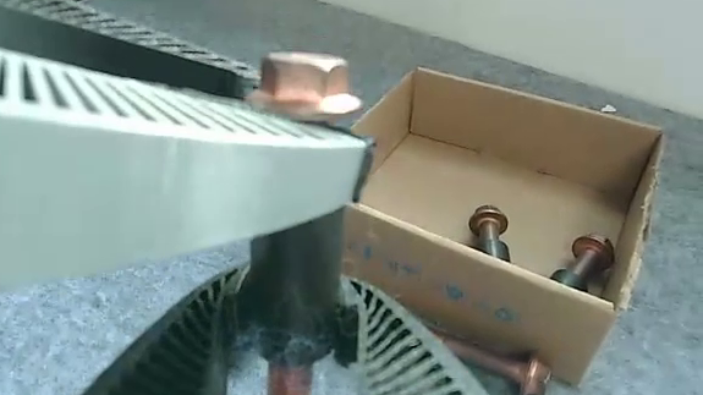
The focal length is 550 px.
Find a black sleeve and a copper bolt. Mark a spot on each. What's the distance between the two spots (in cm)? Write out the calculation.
Black sleeve: pixel (287, 274), depth ~ 10.3 cm
Copper bolt: pixel (302, 86), depth ~ 9.6 cm
Difference in the image plane ~ 3.4 cm
Depth difference = 10.3 - 9.6 = 0.7 cm
Total distance = sqrt(difference in the image plane**2 + depth difference**2) = sqrt(3.4**2 + 0.7**2) = 3.5 cm
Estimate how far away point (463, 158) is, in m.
0.37
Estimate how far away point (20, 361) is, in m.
0.26
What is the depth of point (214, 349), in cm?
9.6
